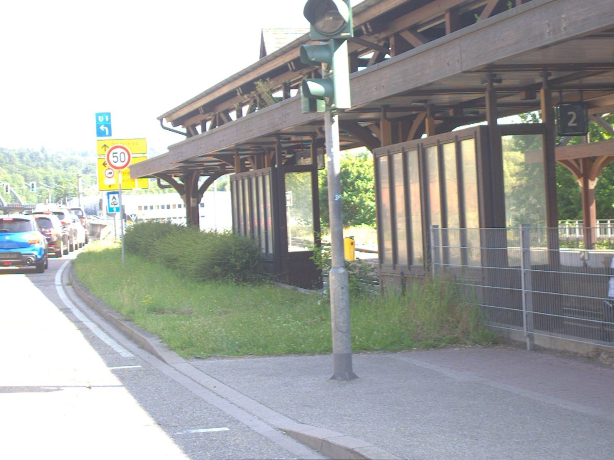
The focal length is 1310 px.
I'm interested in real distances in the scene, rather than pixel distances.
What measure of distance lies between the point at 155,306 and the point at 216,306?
0.80m

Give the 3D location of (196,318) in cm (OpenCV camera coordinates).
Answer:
(-135, 107, 1597)

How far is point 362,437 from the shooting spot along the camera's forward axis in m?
8.23

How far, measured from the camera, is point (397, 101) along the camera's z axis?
57.8ft

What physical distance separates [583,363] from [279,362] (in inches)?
114

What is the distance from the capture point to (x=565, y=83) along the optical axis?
16312 millimetres

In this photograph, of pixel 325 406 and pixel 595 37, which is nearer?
pixel 325 406

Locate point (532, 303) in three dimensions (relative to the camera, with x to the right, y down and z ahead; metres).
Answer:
(2.18, 0.71, 12.74)

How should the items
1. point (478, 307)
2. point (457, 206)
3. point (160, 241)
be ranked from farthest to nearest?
point (160, 241) > point (457, 206) > point (478, 307)

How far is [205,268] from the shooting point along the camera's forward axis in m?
23.6

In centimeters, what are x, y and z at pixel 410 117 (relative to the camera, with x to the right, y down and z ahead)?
(167, -181, 2119)

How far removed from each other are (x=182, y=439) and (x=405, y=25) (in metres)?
13.4

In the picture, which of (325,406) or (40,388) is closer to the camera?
(325,406)

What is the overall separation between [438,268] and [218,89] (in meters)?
18.4

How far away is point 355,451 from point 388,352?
5.71 meters

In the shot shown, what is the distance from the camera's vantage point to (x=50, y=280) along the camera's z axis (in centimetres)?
2911

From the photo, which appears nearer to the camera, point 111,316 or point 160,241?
point 111,316

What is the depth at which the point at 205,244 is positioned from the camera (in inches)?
992

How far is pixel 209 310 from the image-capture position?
16.9 m

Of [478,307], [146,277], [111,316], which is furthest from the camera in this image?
[146,277]

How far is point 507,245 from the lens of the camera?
46.8ft

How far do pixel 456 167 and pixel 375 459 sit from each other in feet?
29.0

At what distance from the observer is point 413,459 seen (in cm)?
737
